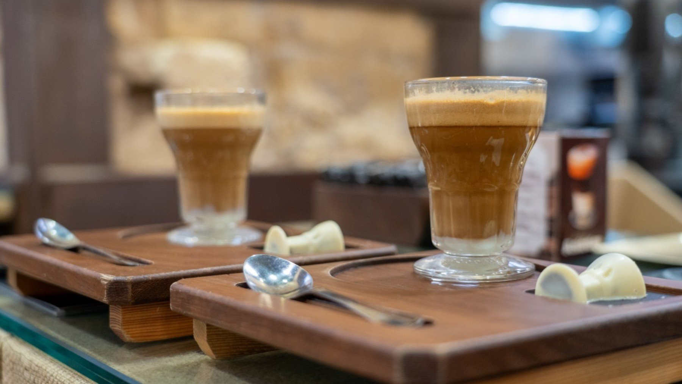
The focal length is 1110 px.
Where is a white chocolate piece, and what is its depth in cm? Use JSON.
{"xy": [594, 280], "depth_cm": 49.8}
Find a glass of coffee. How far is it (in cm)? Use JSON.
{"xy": [474, 168], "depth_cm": 55.0}
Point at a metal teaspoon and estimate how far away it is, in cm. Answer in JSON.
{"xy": [302, 286], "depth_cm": 49.2}
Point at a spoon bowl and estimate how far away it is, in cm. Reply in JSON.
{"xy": [276, 276], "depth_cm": 49.8}
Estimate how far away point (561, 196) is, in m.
0.782
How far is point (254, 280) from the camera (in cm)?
50.0
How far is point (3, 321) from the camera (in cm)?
61.6
